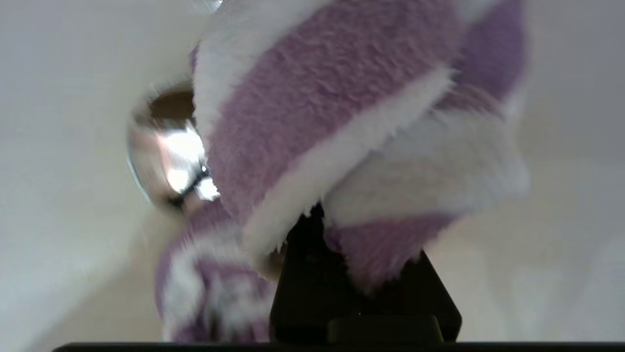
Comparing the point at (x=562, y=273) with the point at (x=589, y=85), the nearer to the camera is the point at (x=589, y=85).
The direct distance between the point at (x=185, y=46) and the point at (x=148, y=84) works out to 0.028 m.
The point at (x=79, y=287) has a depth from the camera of 0.198 m.
